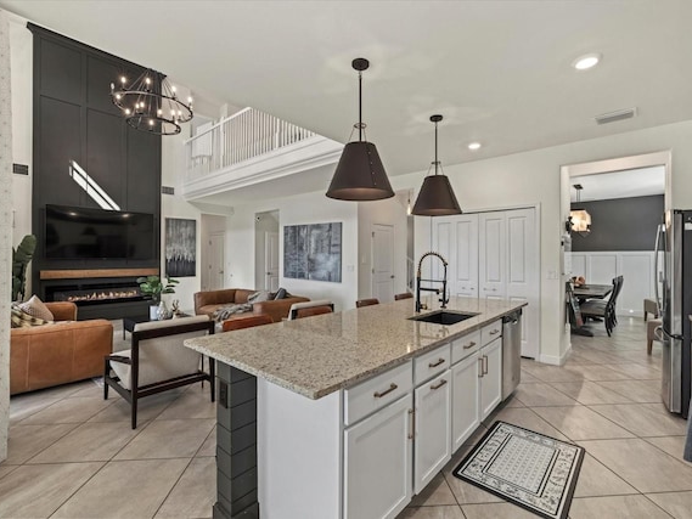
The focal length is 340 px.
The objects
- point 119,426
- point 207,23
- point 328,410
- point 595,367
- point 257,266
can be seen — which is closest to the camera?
point 328,410

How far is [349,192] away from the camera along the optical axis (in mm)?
2375

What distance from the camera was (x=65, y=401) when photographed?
126 inches

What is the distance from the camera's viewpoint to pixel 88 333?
3489 millimetres

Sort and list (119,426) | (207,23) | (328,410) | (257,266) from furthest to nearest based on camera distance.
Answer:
1. (257,266)
2. (119,426)
3. (207,23)
4. (328,410)

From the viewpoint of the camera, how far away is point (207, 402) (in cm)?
318

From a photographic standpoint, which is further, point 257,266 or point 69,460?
point 257,266

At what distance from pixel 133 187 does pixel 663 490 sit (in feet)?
29.1

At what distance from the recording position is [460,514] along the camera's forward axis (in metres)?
1.79

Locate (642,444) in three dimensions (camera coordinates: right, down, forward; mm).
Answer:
(2137, 1331, 2431)

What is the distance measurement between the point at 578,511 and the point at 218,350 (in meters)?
2.07

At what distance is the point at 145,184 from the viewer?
757cm

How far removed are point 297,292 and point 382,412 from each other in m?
6.07

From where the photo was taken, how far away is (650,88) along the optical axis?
269cm

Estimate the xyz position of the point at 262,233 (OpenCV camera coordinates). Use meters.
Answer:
(-2.14, -0.65, 8.80)

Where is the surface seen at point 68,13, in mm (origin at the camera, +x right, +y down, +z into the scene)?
(-1524, -1351, 1912)

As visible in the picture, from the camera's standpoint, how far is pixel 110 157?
7039 millimetres

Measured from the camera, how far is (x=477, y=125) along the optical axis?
3.51 metres

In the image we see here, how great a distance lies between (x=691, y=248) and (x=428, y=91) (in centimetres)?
243

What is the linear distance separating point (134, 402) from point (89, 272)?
5.36 m

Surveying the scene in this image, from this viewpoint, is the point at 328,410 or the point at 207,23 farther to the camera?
the point at 207,23

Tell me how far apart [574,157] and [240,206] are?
744 cm

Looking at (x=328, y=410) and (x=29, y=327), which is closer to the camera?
(x=328, y=410)
